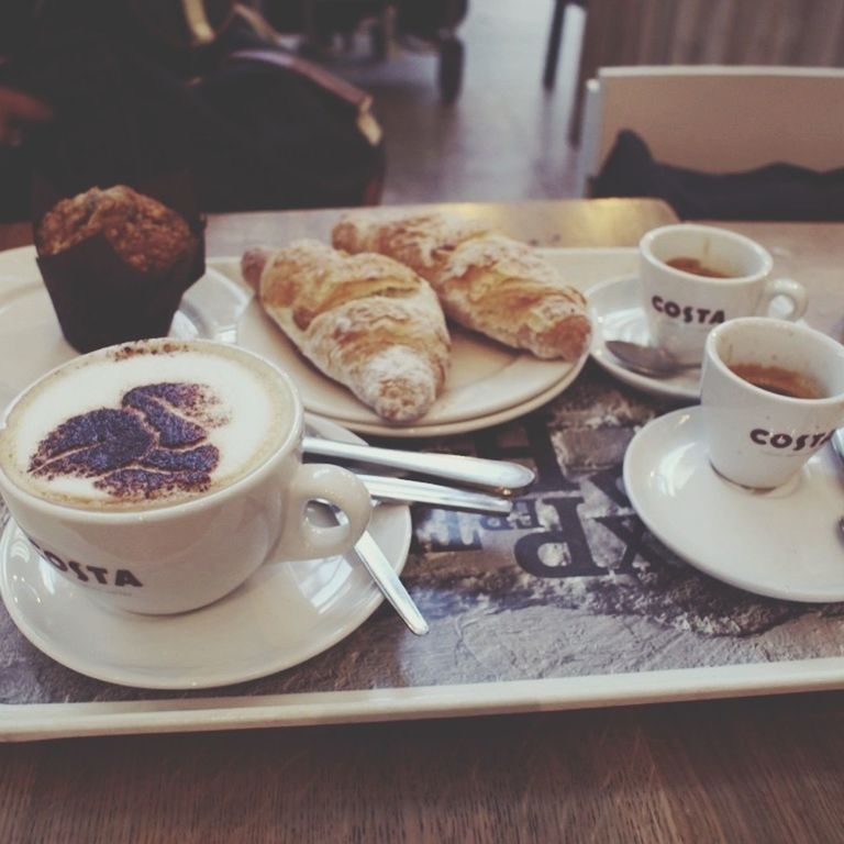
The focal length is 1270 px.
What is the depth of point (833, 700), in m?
0.523
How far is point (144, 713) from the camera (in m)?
0.487
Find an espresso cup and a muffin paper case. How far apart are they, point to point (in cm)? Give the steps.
Espresso cup: at (711, 291), depth ≈ 63.9 cm
Muffin paper case: at (114, 281), depth ≈ 65.2 cm
Gap in the image plane ≈ 30.2 cm
Depth gap = 65.2 − 63.9 = 1.3 cm
Total distance = √(gap in the image plane² + depth gap²) = √(30.2² + 1.3²) = 30.2 cm
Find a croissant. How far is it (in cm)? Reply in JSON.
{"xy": [479, 277], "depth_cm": 68.5}
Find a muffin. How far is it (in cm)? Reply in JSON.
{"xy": [117, 264], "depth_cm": 64.9}
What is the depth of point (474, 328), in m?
0.683
